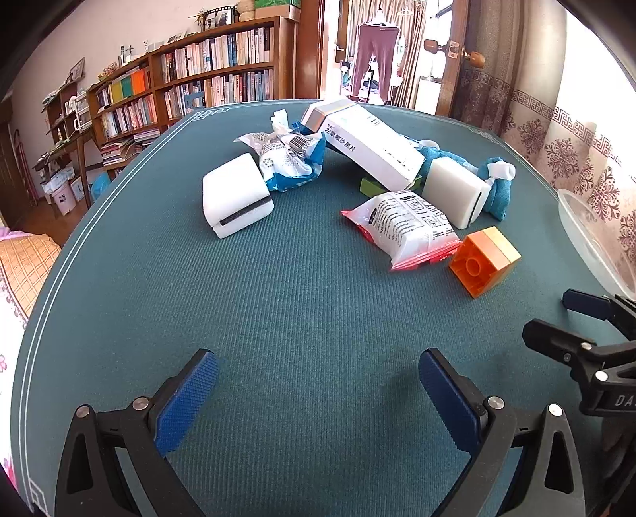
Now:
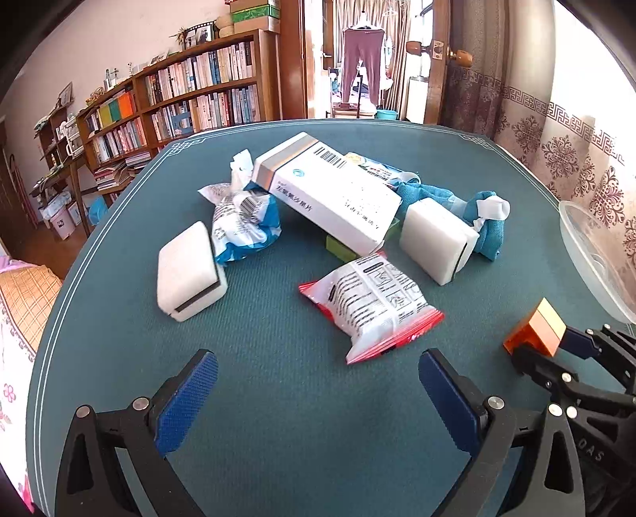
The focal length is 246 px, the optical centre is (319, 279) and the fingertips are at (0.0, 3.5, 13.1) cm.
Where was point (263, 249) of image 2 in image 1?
[305, 183]
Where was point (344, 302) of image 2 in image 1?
[386, 218]
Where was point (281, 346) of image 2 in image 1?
[325, 259]
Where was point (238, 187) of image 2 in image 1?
[283, 131]
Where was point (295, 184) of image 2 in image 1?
[343, 127]
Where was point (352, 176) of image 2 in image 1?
[386, 132]
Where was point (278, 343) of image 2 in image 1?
[322, 257]
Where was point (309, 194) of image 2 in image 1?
[355, 136]
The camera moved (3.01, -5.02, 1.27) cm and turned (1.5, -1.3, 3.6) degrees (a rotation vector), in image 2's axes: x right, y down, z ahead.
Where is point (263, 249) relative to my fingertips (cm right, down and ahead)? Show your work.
Match in image 1: (305, 183)
Lens distortion: small
With the camera's turn undone = (305, 183) rotated by (-1.5, 1.3, -3.6) degrees = (305, 191)
Shift in y = 191 - 249 = -58 px
Pixels from centre = 191 - 279 = -88 px
Depth = (focal length * move down - pixels from centre * move ahead) / shift = (246 * (-5.02) - (-88) * 1.27) / (-58) = (-1234.92 - (-111.76)) / (-58) = -1123.16 / (-58) = 19.4 cm
Right of the camera ~ -4.5 cm
Down from the camera ~ -2.5 cm
Offset = (right, down, depth) - fingertips = (-4.5, -2.5, 19.4) - (0.0, 3.5, 13.1) = (-4.5, -6.0, 6.3) cm
Between the fingers? no
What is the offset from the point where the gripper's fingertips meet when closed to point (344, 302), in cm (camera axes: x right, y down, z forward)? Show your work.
Match in image 1: (386, 218)
Lens distortion: small
With the camera's turn undone = (386, 218) rotated by (-1.5, 1.3, -3.6) degrees = (388, 220)
Shift in y = 220 - 302 = -82 px
Pixels from centre = 220 - 279 = -59 px
Depth = (focal length * move down - pixels from centre * move ahead) / shift = (246 * (-5.02) - (-59) * 1.27) / (-82) = (-1234.92 - (-74.93)) / (-82) = -1159.99 / (-82) = 14.1 cm
Right of the camera = (x - centre x) * depth / focal length = (344 - 319) * 14.1 / 246 = 1.4 cm
Down from the camera = (y - centre y) * depth / focal length = (302 - 279) * 14.1 / 246 = 1.3 cm
Offset = (right, down, depth) - fingertips = (1.4, 1.3, 14.1) - (0.0, 3.5, 13.1) = (1.4, -2.2, 1.0) cm
Between the fingers? no
